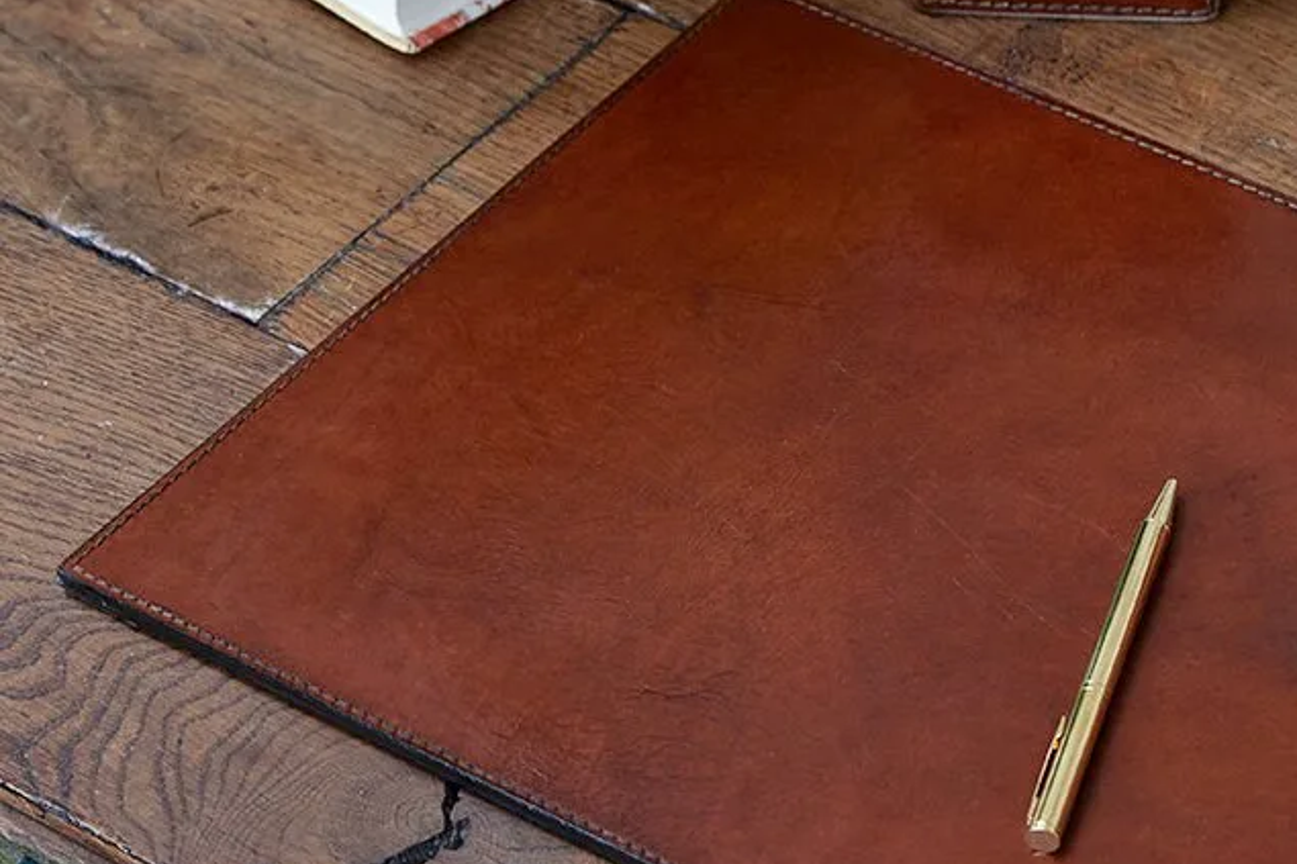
> distance camera the gold pen at (1097, 681)
Tell me briefly.
Roughly 121 centimetres from the viewpoint.
